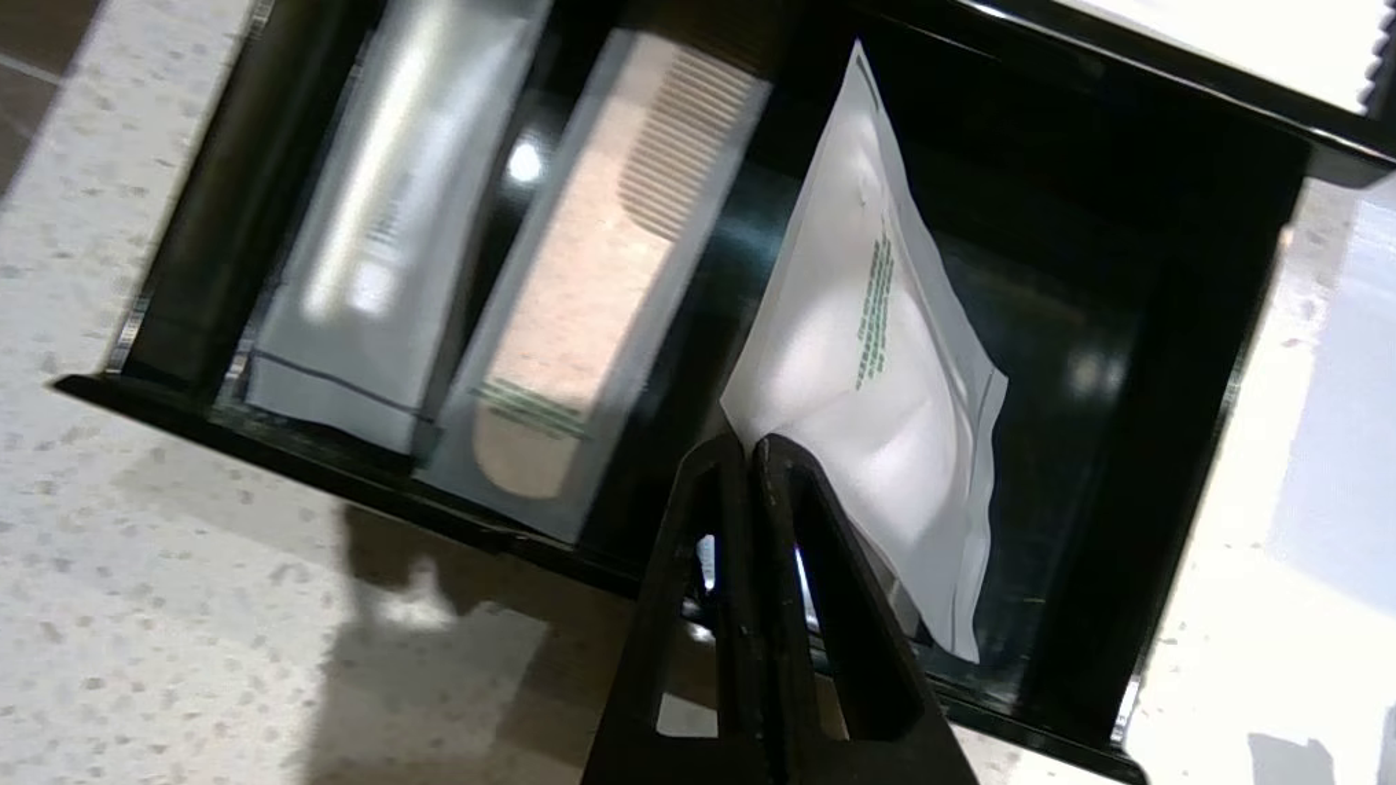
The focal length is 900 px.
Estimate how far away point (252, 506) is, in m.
0.208
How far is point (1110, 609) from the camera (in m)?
0.182
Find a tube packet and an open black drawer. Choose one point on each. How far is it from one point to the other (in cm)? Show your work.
Tube packet: pixel (368, 235), depth ~ 19.3 cm
Open black drawer: pixel (1180, 454), depth ~ 17.7 cm
Offset in the image plane ~ 17.4 cm
Depth offset = 19.3 - 17.7 = 1.6 cm
Distance = sqrt(offset in the image plane**2 + depth offset**2) = sqrt(17.4**2 + 1.6**2) = 17.5 cm
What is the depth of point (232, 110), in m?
0.172
